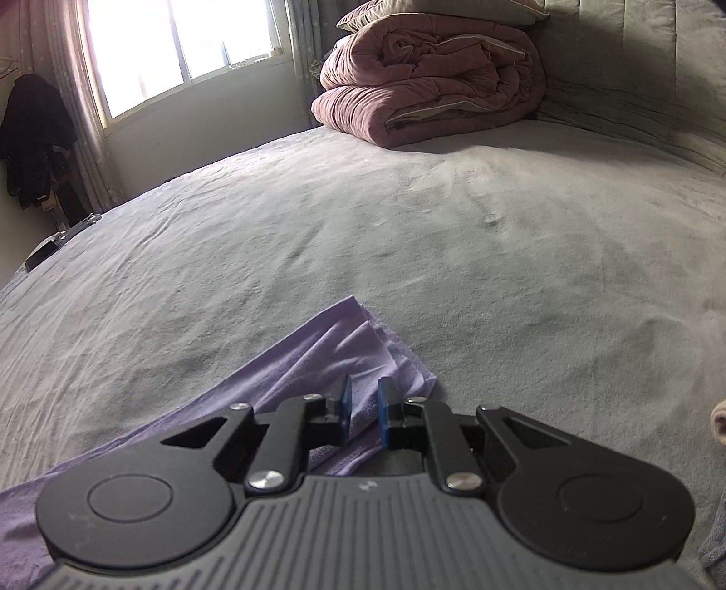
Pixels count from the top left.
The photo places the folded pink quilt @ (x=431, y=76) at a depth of 61 cm.
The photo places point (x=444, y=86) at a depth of 62 cm.
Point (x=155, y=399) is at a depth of 20 cm.
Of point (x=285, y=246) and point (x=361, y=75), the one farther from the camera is point (x=361, y=75).
